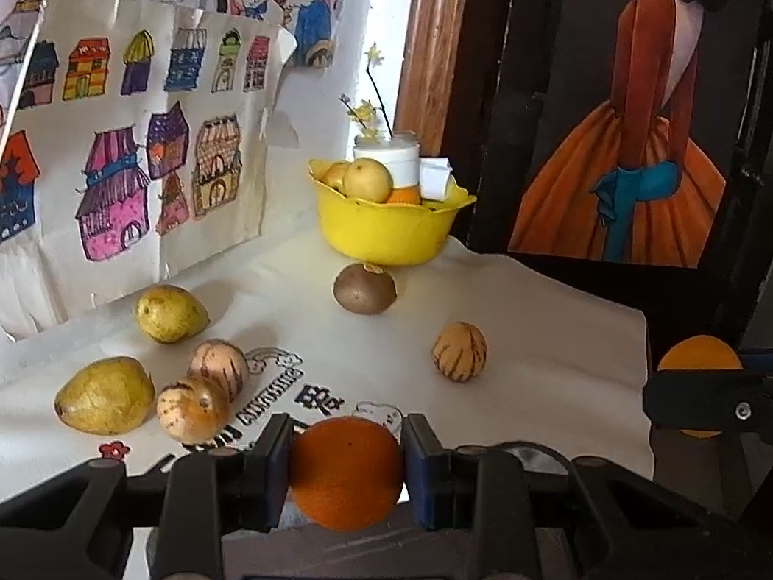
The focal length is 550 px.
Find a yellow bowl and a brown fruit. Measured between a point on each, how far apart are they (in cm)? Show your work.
Yellow bowl: pixel (364, 230), depth ≈ 64.4 cm
Brown fruit: pixel (364, 289), depth ≈ 55.8 cm
Offset in the image plane ≈ 7.2 cm
Depth offset = 64.4 − 55.8 = 8.6 cm
Straight-line distance = √(offset in the image plane² + depth offset²) = √(7.2² + 8.6²) = 11.2 cm
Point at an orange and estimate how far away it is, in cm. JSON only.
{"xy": [347, 462], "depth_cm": 12.6}
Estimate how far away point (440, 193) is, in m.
0.706
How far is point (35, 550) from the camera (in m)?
0.061
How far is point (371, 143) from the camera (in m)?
0.643
